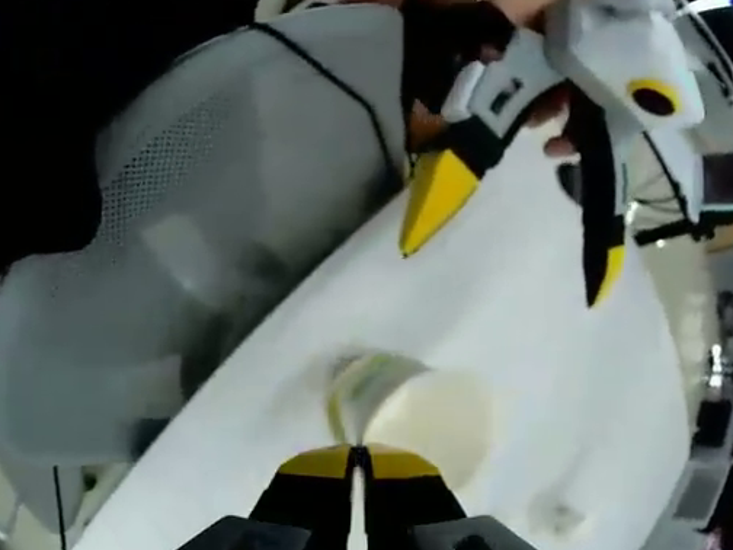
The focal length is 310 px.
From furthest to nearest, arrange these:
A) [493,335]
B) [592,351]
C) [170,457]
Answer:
1. [592,351]
2. [493,335]
3. [170,457]

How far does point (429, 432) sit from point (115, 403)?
0.803ft

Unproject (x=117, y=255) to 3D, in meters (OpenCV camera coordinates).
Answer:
(-0.154, -0.017, 0.146)

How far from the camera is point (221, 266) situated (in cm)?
23.0

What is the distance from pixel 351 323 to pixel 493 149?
186 millimetres

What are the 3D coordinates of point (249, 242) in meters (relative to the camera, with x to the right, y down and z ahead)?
(-0.095, -0.028, 0.238)

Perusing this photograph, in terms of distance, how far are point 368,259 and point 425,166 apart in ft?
0.509

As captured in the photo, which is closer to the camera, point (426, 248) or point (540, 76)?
point (540, 76)

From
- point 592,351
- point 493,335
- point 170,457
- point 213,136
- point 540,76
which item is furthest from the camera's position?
point 592,351

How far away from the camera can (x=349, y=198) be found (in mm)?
292

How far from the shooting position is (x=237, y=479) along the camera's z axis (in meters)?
0.212

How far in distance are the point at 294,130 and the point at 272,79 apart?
4.6 cm

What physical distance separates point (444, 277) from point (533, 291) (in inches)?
4.73

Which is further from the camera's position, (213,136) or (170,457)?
(170,457)

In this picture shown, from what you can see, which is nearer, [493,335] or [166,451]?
[166,451]

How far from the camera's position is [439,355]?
0.278 meters

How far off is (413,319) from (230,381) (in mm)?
171

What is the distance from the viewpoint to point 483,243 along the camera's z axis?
31.2 cm

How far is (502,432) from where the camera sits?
0.921 feet

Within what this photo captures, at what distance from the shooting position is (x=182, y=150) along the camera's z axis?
0.152m

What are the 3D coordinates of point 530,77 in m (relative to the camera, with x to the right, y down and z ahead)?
(0.077, -0.095, 0.109)

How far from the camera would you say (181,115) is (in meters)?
0.138

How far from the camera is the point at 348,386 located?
164mm
